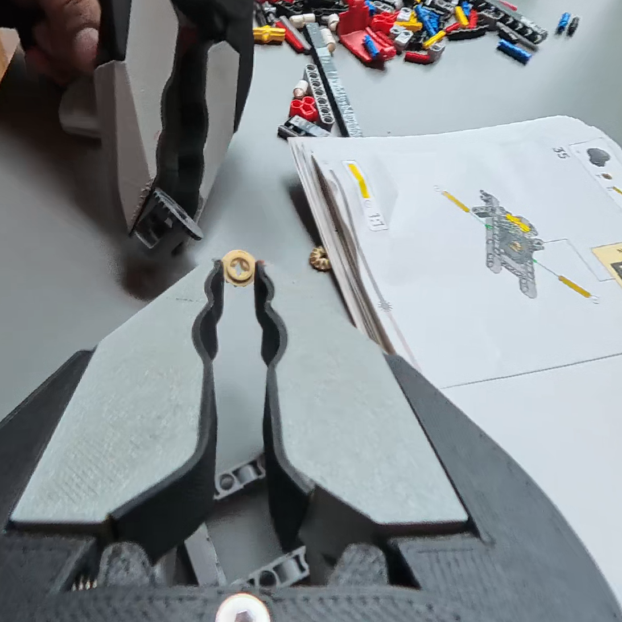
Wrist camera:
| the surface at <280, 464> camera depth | 7.2 cm |
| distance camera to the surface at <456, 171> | 27.1 cm |
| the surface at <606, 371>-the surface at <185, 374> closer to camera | The surface at <185, 374> |
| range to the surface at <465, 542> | 6.6 cm |
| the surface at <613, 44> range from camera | 37.5 cm |
